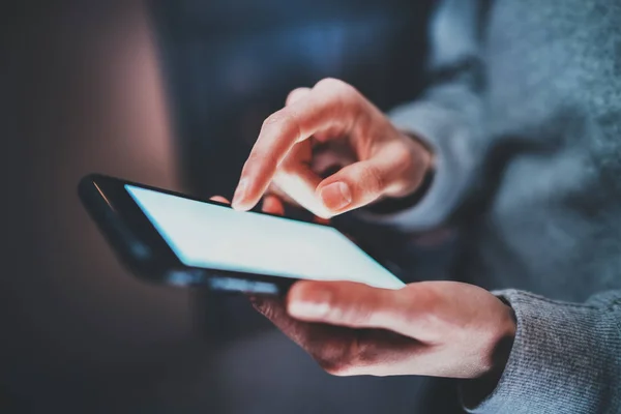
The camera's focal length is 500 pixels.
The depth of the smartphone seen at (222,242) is 19 cm.
